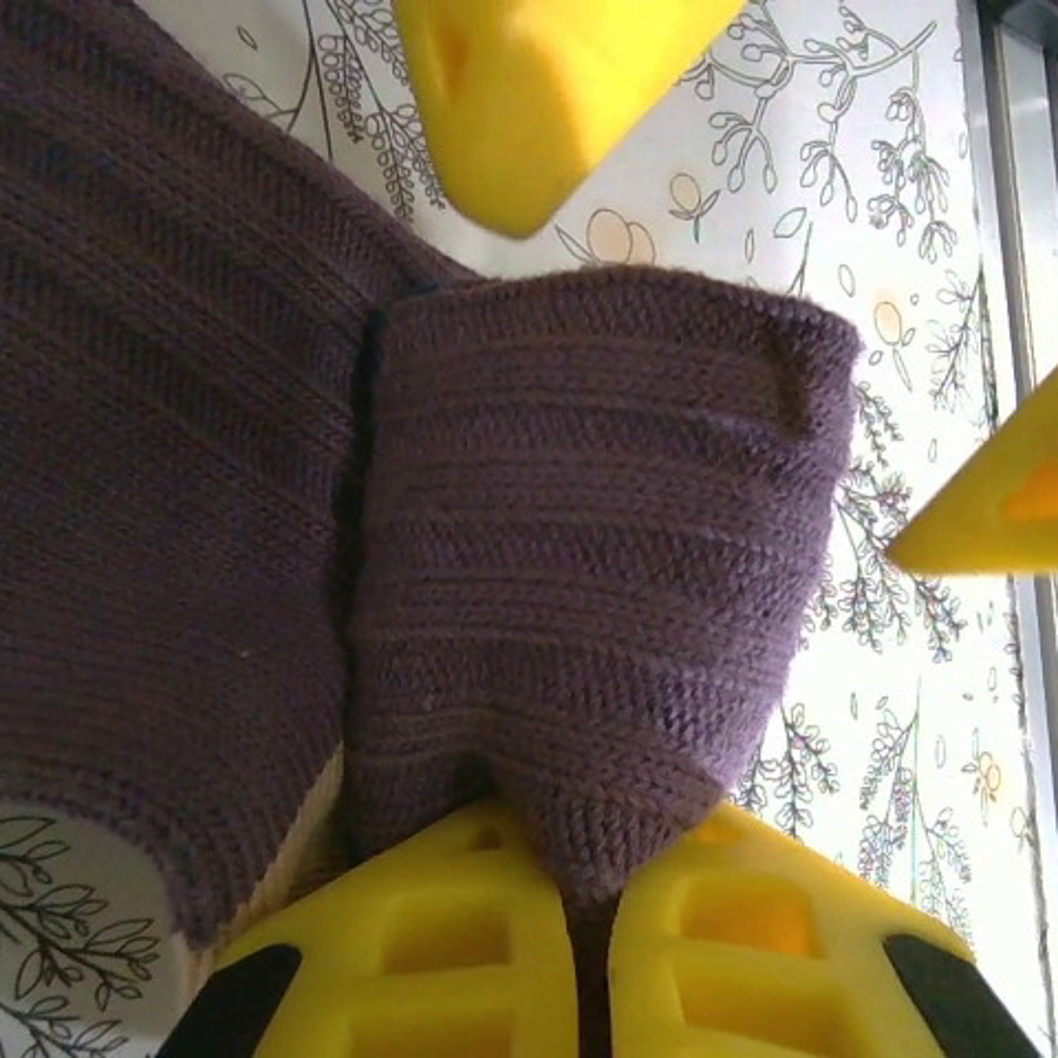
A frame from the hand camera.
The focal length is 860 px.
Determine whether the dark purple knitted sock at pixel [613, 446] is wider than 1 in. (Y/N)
Y

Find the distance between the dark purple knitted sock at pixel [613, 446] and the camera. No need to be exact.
3 in

